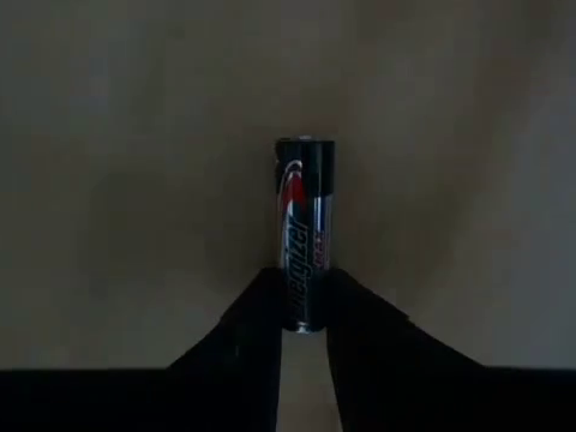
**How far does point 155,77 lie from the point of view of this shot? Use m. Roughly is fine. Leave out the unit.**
0.09

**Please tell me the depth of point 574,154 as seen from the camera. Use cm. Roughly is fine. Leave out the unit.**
10

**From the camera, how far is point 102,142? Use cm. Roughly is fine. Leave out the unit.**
9

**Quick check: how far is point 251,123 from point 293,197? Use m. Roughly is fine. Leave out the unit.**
0.02

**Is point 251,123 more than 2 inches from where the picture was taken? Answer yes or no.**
yes

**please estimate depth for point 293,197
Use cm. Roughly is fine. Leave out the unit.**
9

